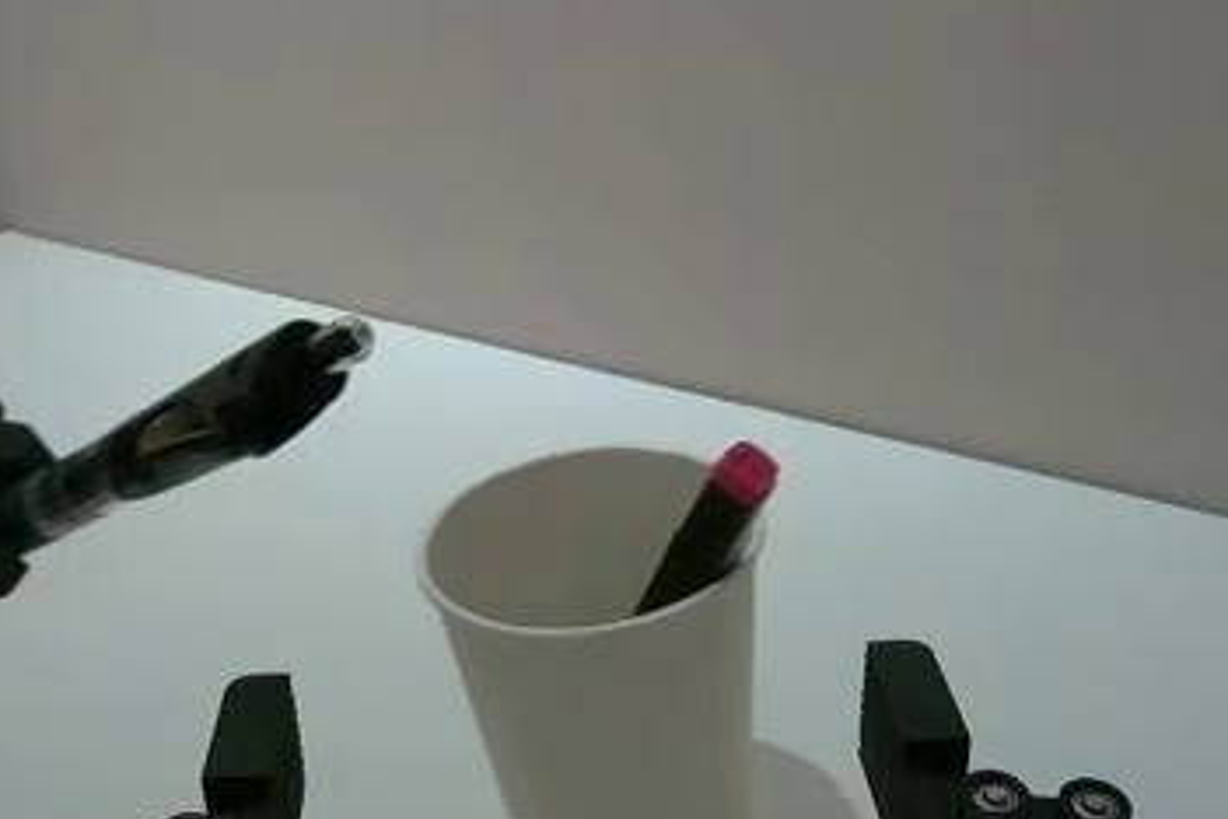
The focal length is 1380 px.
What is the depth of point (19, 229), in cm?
102.3
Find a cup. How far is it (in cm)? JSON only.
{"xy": [600, 719], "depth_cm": 32.2}
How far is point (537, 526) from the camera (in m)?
0.381
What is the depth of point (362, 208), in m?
0.754
